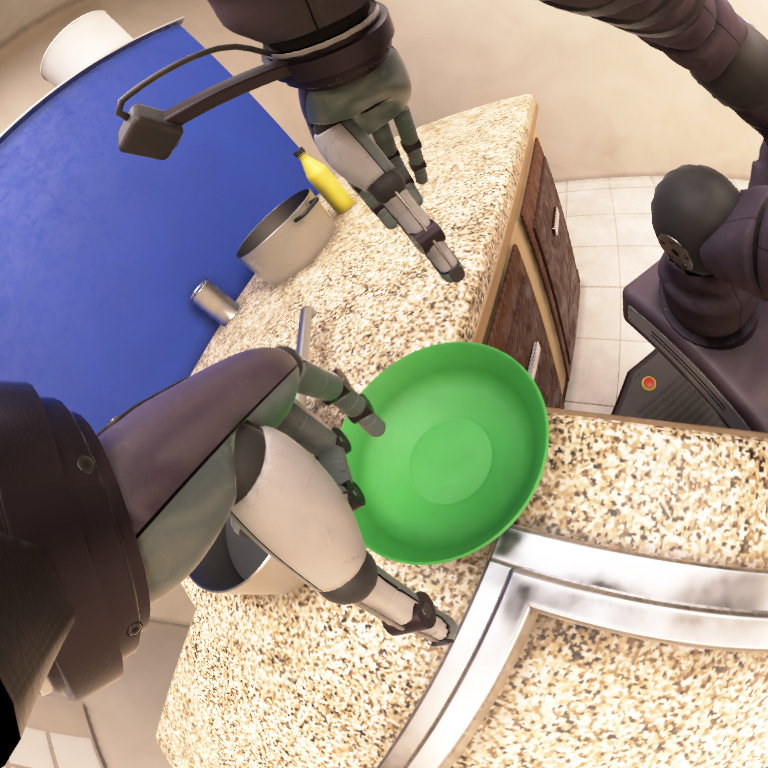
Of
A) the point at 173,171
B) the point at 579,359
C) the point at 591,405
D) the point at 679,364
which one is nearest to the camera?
the point at 679,364

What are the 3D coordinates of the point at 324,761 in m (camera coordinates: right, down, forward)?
(-0.061, 0.385, 0.182)

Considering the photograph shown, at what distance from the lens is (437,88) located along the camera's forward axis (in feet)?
4.999

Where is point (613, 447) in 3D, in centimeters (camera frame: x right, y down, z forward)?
(18.8, 5.2, 22.9)

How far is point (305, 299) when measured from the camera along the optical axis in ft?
2.179

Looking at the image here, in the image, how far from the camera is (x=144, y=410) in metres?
0.065

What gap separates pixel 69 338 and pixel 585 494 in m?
1.044

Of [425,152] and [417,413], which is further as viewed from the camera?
[425,152]

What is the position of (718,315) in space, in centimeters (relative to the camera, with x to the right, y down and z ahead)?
(37.1, -7.6, 23.6)

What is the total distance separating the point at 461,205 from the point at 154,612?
2315 mm

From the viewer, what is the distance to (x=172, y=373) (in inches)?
32.56

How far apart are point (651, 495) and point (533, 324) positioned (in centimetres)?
52.5

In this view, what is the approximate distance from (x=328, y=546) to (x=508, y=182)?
0.650 meters

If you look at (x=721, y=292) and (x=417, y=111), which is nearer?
(x=721, y=292)

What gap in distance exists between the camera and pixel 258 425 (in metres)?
0.089

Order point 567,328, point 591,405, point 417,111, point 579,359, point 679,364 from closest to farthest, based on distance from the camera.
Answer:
1. point 679,364
2. point 567,328
3. point 591,405
4. point 579,359
5. point 417,111

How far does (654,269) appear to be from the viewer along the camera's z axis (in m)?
0.384

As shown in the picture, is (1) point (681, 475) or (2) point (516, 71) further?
(2) point (516, 71)

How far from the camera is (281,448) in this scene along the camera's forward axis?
82mm

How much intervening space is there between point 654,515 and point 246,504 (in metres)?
0.270

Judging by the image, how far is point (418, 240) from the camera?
186 millimetres

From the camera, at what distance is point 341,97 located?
12.6cm

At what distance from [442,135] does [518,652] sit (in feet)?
3.781
